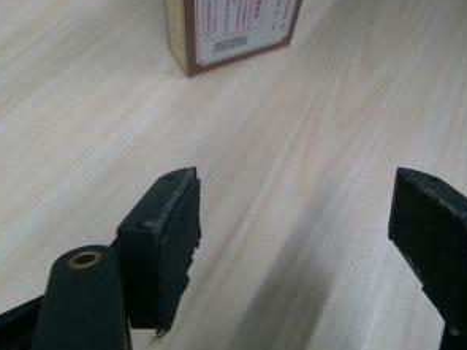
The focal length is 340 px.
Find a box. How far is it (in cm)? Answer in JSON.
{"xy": [230, 16], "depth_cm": 14.7}
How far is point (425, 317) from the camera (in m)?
0.13
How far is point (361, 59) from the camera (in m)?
0.19
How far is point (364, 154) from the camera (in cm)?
16.0
